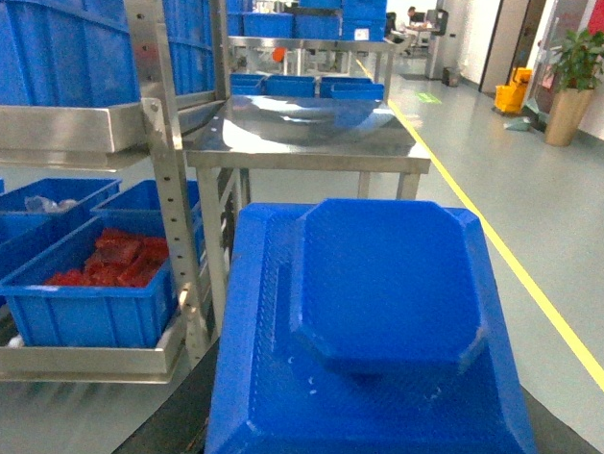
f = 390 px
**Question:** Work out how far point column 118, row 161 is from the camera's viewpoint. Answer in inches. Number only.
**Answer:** 26.9

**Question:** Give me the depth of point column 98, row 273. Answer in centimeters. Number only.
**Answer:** 107.4

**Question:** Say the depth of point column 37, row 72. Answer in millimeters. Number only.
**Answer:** 605

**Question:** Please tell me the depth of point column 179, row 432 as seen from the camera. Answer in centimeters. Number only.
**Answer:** 6.4

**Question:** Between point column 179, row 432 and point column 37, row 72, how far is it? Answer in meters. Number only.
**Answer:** 0.713

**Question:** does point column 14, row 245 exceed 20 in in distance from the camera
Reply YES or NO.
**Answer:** YES

